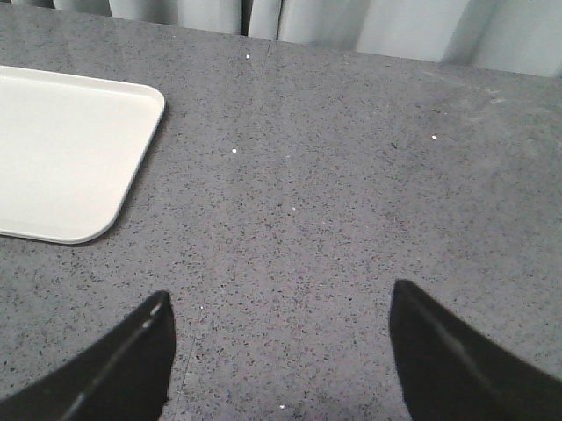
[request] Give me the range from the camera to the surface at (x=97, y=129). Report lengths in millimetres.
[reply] 468
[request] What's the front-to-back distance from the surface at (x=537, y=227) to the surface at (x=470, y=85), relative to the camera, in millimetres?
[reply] 151
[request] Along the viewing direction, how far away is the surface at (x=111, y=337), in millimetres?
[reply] 88
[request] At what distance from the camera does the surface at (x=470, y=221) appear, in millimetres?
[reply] 430
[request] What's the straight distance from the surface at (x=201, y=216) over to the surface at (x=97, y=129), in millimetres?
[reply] 164
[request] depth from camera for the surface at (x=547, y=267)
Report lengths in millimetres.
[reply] 402
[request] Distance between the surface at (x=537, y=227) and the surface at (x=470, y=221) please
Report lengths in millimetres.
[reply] 68
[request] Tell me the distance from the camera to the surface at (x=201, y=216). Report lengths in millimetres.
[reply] 407
